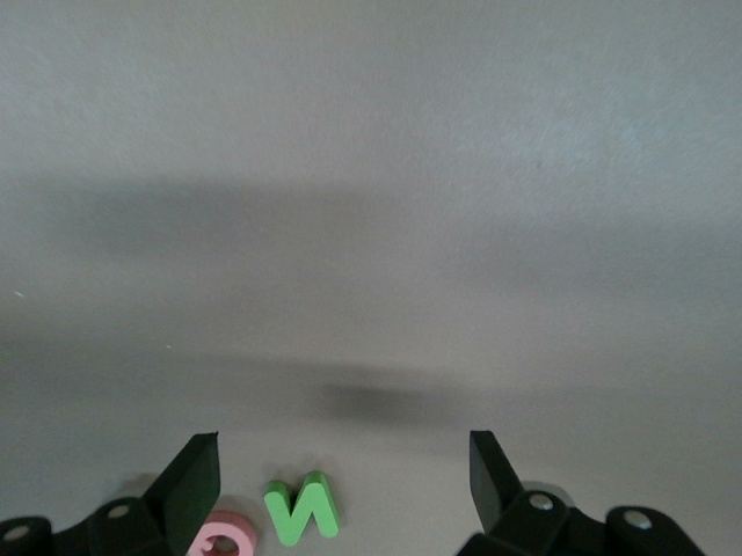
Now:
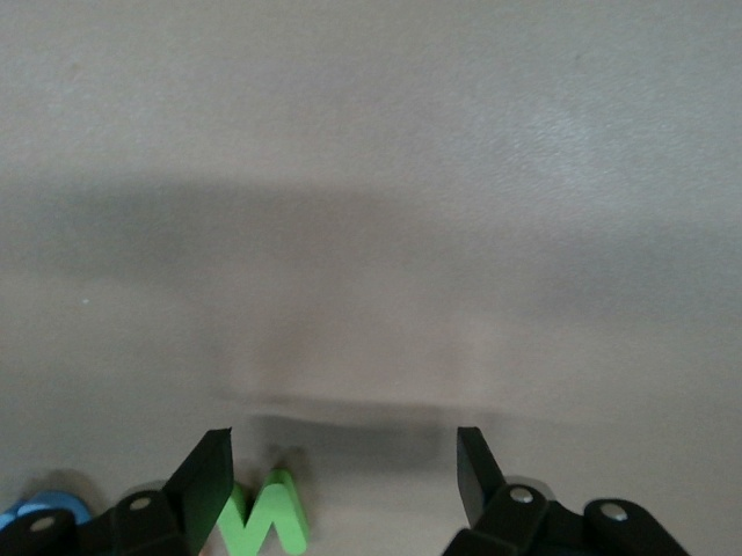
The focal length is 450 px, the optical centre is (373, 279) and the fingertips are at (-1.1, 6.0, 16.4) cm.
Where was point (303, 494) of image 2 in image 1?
[334, 489]
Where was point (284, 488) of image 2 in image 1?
[320, 486]
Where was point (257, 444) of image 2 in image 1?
[299, 452]
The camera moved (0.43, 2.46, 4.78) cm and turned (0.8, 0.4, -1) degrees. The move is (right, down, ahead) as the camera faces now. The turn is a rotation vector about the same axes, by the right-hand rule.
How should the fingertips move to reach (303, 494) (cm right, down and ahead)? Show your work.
In image 1: (334, 489)
Lens distortion: small
Corrected for the turn = (334, 489) rotated by (-0.8, -0.4, 1) degrees = (327, 496)
Shift in x = 327 - 303 = 24 px
Pixels from centre = 327 - 373 = -46 px
Depth = (focal length * move right - pixels from centre * move ahead) / shift = (450 * 0.43 - (-46) * 4.78) / 24 = (193.5 - (-219.88)) / 24 = 413.38 / 24 = 17.2 cm
Right of the camera = (x - centre x) * depth / focal length = (303 - 373) * 17.2 / 450 = -2.7 cm
Down from the camera = (y - centre y) * depth / focal length = (494 - 279) * 17.2 / 450 = 8.2 cm
Offset = (right, down, depth) - fingertips = (-2.7, 8.2, 17.2) - (-1.1, 6.0, 16.4) = (-1.6, 2.2, 0.8) cm
If I closed now, would that point be between the fingertips? no
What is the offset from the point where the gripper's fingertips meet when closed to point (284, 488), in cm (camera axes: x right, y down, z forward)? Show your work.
In image 1: (320, 486)
Lens distortion: small
Corrected for the turn = (320, 486) rotated by (-0.8, -0.4, 1) degrees = (313, 493)
Shift in x = 313 - 284 = 29 px
Pixels from centre = 313 - 373 = -60 px
Depth = (focal length * move right - pixels from centre * move ahead) / shift = (450 * 0.43 - (-60) * 4.78) / 29 = (193.5 - (-286.8)) / 29 = 480.3 / 29 = 16.6 cm
Right of the camera = (x - centre x) * depth / focal length = (284 - 373) * 16.6 / 450 = -3.3 cm
Down from the camera = (y - centre y) * depth / focal length = (488 - 279) * 16.6 / 450 = 7.7 cm
Offset = (right, down, depth) - fingertips = (-3.3, 7.7, 16.6) - (-1.1, 6.0, 16.4) = (-2.2, 1.7, 0.2) cm
If I closed now, would that point be between the fingertips? maybe
